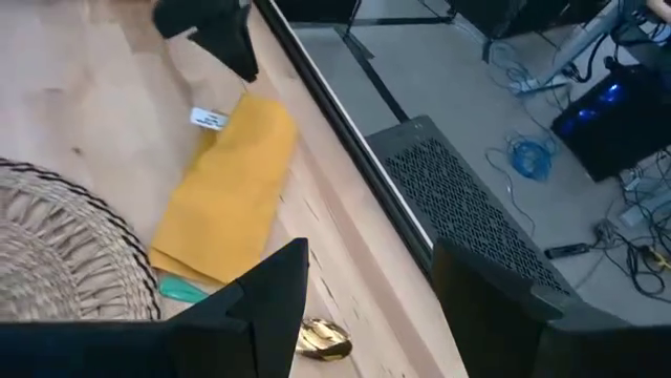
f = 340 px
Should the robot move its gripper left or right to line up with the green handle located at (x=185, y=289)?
left
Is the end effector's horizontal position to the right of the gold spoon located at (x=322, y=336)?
yep
